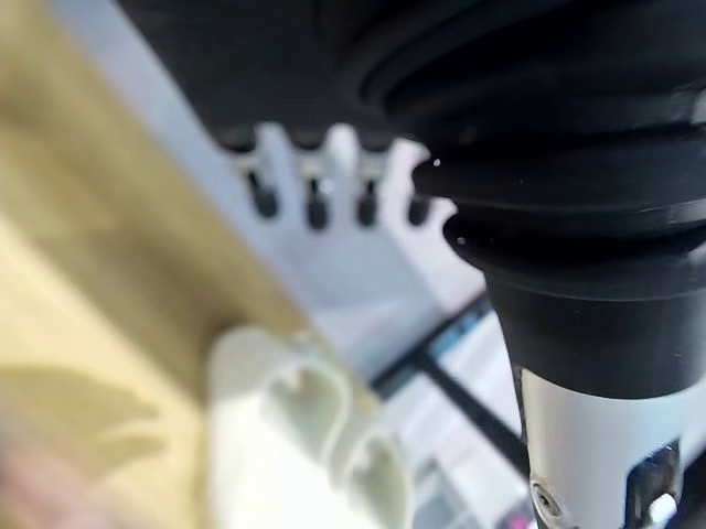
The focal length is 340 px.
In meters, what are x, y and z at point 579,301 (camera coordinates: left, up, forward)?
(-0.045, -0.003, 0.071)

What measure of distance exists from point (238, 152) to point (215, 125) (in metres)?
0.02

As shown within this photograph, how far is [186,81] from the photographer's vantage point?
8.8cm

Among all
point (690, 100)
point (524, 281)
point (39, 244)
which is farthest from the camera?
point (39, 244)

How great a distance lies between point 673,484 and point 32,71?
1.244ft

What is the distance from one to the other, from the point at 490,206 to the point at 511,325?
3.2 centimetres

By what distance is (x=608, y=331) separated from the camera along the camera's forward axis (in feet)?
0.23

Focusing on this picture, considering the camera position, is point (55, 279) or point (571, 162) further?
point (55, 279)

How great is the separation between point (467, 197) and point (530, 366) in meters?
0.05

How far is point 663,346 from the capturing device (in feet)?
0.23

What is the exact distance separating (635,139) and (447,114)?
0.03 meters

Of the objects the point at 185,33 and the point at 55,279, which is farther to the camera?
the point at 55,279

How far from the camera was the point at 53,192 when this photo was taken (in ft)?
0.71

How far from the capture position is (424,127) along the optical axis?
6.9 centimetres

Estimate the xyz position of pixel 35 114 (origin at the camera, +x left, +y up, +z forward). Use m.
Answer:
(0.210, 0.110, 0.221)

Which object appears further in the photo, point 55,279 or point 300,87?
point 55,279

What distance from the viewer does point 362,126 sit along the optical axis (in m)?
0.09

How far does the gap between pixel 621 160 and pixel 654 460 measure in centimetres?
7.7

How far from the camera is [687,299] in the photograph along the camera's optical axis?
0.215 ft

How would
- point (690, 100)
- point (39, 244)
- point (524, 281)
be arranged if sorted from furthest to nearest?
point (39, 244)
point (524, 281)
point (690, 100)

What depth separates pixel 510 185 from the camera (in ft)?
0.19

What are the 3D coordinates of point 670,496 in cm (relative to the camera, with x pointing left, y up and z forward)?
(-7.9, -5.4, 8.7)

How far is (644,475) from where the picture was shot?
8.6 cm
